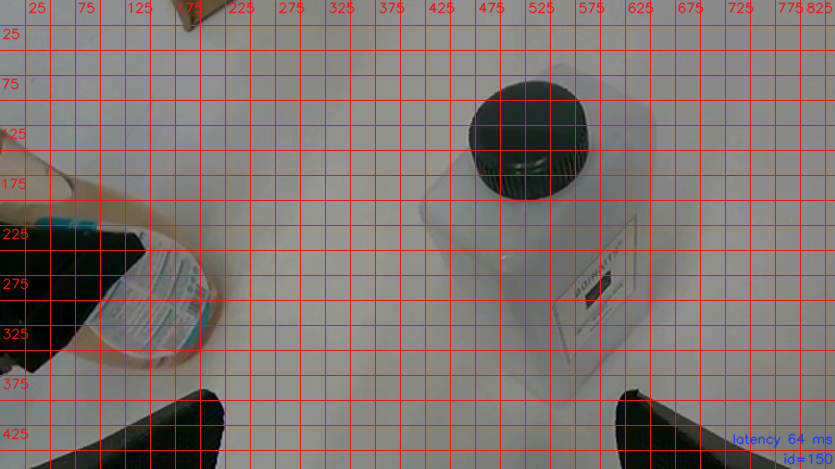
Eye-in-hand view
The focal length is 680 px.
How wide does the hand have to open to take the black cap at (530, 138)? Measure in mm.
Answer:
35 mm
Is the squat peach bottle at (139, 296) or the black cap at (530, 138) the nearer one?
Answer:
the black cap
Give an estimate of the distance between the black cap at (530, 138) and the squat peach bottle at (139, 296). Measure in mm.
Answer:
246 mm
